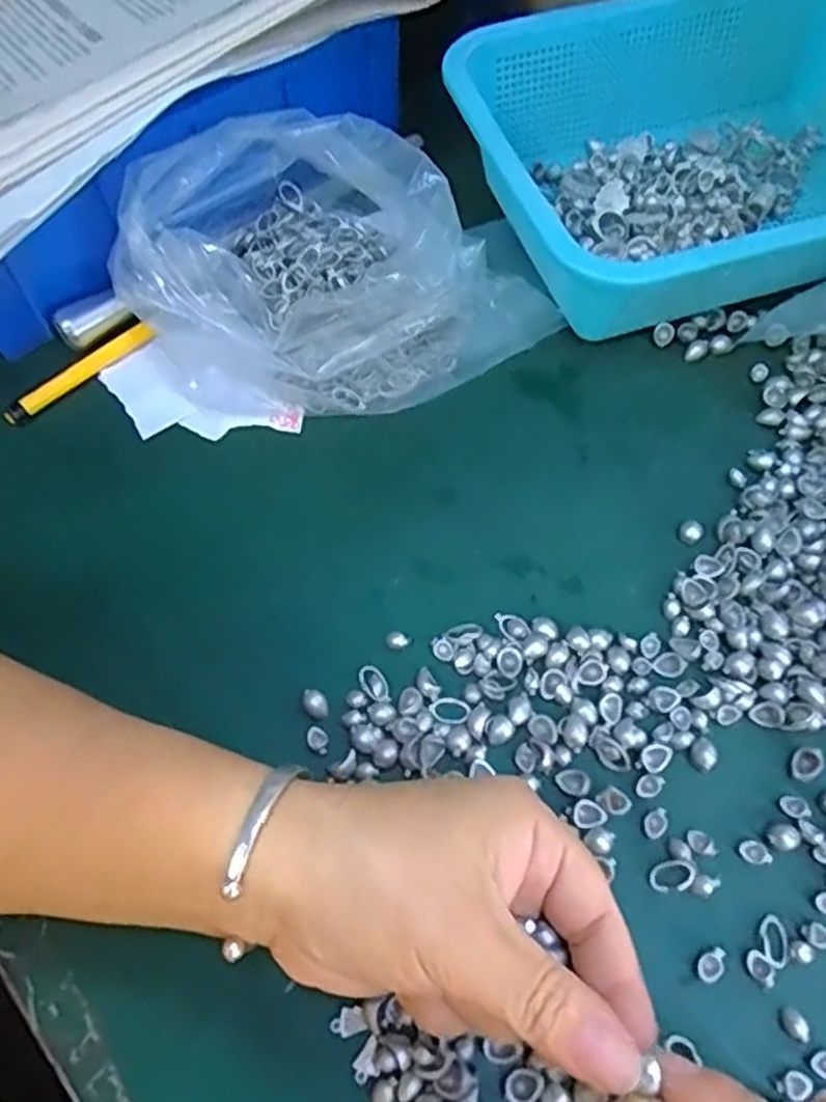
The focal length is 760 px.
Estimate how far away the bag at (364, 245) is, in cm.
36.8
